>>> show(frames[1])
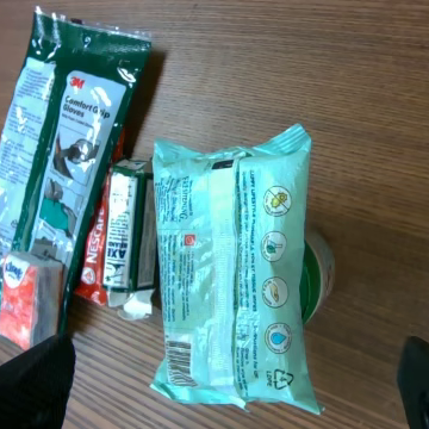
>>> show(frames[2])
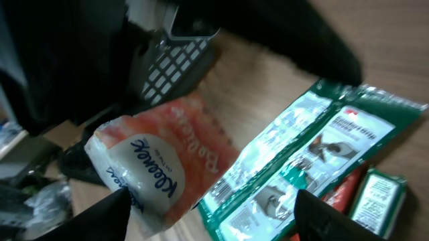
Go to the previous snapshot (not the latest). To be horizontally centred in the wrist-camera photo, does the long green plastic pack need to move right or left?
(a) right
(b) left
a
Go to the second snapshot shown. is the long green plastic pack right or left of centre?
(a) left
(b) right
b
